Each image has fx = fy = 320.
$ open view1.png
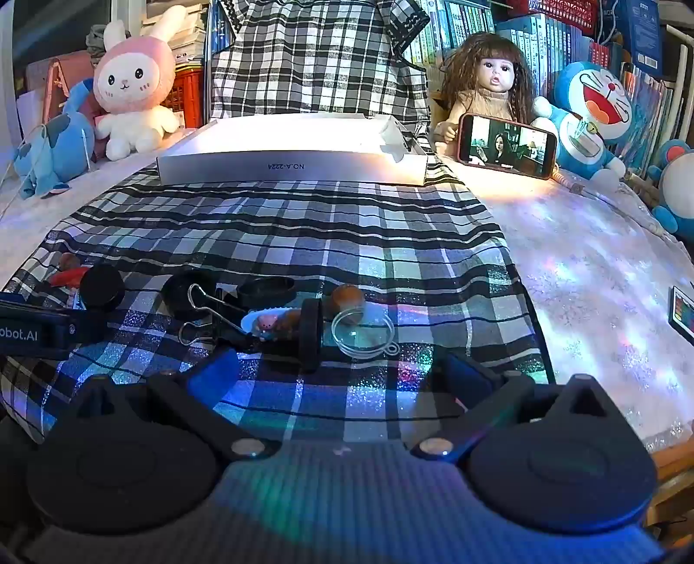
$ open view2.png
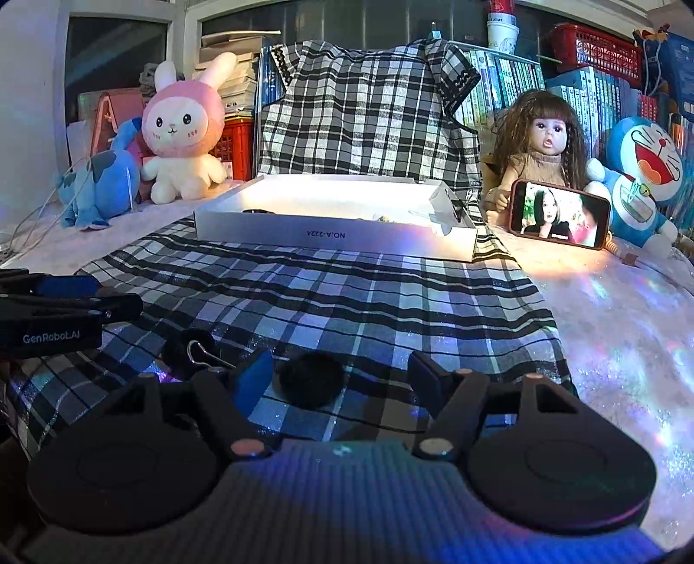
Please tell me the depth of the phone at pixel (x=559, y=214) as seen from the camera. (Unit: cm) Estimated at 37.4 centimeters.
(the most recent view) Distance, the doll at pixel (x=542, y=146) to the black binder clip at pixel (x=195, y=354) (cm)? Estimated: 50.8 centimeters.
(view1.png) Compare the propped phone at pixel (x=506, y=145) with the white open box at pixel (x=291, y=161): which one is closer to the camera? The white open box is the nearer one.
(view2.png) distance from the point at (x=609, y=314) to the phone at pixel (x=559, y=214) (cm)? Somewhere around 20.5 centimeters.
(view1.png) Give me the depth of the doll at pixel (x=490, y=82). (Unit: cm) 41.1 centimeters or so.
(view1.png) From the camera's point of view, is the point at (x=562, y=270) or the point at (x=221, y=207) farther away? The point at (x=221, y=207) lies farther out.
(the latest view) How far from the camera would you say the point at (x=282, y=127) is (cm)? 53.9 centimeters.
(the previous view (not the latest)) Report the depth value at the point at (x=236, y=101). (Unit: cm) It's 49.5 centimeters away.
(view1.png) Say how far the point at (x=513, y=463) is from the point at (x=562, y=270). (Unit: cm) Estimated: 23.6 centimeters.
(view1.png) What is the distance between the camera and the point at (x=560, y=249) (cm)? The depth is 25.2 centimeters.
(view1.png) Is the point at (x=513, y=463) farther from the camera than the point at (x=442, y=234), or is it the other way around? The point at (x=442, y=234) is farther.
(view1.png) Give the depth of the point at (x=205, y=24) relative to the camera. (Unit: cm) Its depth is about 45.9 centimeters.
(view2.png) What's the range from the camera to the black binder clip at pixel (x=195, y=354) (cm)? About 16.8 centimeters.
